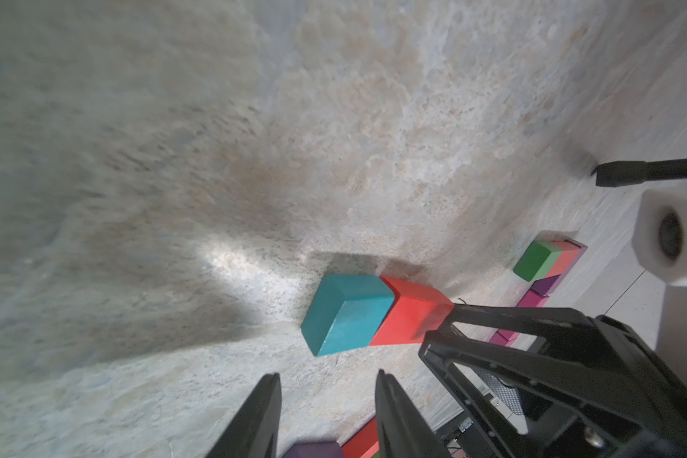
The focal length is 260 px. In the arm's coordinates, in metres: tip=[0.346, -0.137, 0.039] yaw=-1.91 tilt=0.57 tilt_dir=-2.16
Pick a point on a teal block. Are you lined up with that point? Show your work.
Teal block: pixel (352, 302)
Spot straight below the gripper: (311, 351)
Gap right in the image: about 0.016 m
Gap up in the image: about 0.021 m
Image right, in the arm's axes = (cos(yaw), sin(yaw)) = (cos(-1.91), sin(-1.91)) = (-0.333, -0.943)
Image up, in the arm's axes = (-sin(yaw), cos(yaw)) = (0.943, -0.333)
Move = gap right * image right + gap up * image up = 0.016 * (-0.333, -0.943) + 0.021 * (0.943, -0.333) = (0.014, -0.022) m
New position = tip + move = (0.346, -0.137) + (0.014, -0.022) = (0.360, -0.159) m
Length of the move = sqrt(0.014^2 + (-0.022)^2) = 0.026 m
Lined up (within 0.02 m)? 0.026 >= 0.02, so no
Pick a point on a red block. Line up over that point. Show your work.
Red block: pixel (420, 310)
Spot straight below the gripper: (311, 351)
Gap right in the image: about 0.058 m
Gap up in the image: about -0.007 m (measured parallel to the ground, though from here the point appears above the landing spot)
Image right, in the arm's axes = (cos(yaw), sin(yaw)) = (cos(-1.91), sin(-1.91)) = (-0.333, -0.943)
Image up, in the arm's axes = (-sin(yaw), cos(yaw)) = (0.943, -0.333)
Move = gap right * image right + gap up * image up = 0.058 * (-0.333, -0.943) + (-0.007) * (0.943, -0.333) = (-0.026, -0.052) m
New position = tip + move = (0.346, -0.137) + (-0.026, -0.052) = (0.320, -0.189) m
Length of the move = sqrt((-0.026)^2 + (-0.052)^2) = 0.058 m
Lined up to begin with (within 0.02 m)? 0.058 >= 0.02, so no
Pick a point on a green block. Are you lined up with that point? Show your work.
Green block: pixel (534, 264)
Spot straight below the gripper: (311, 351)
Gap right in the image: about 0.202 m
Gap up in the image: about -0.044 m (measured parallel to the ground, though from here the point appears above the landing spot)
Image right, in the arm's axes = (cos(yaw), sin(yaw)) = (cos(-1.91), sin(-1.91)) = (-0.333, -0.943)
Image up, in the arm's axes = (-sin(yaw), cos(yaw)) = (0.943, -0.333)
Move = gap right * image right + gap up * image up = 0.202 * (-0.333, -0.943) + (-0.044) * (0.943, -0.333) = (-0.109, -0.176) m
New position = tip + move = (0.346, -0.137) + (-0.109, -0.176) = (0.237, -0.313) m
Length of the move = sqrt((-0.109)^2 + (-0.176)^2) = 0.207 m
Lined up (within 0.02 m)? 0.207 >= 0.02, so no
